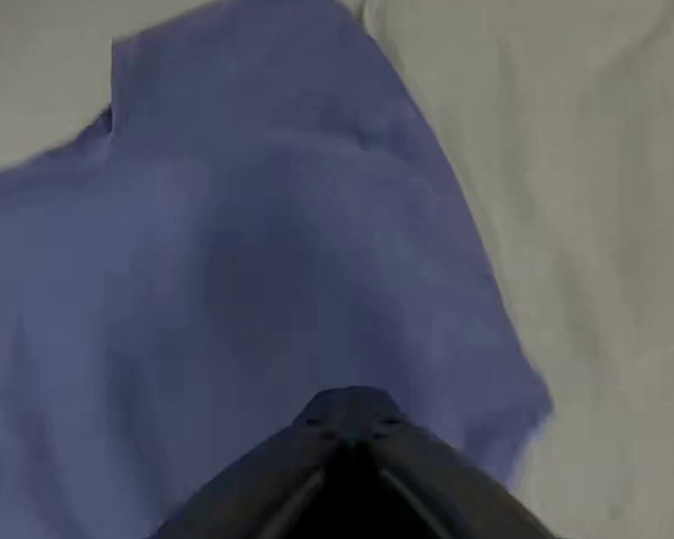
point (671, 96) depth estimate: 21.3 cm
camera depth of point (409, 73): 25.4 cm
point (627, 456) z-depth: 15.3 cm
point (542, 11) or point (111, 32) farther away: point (111, 32)
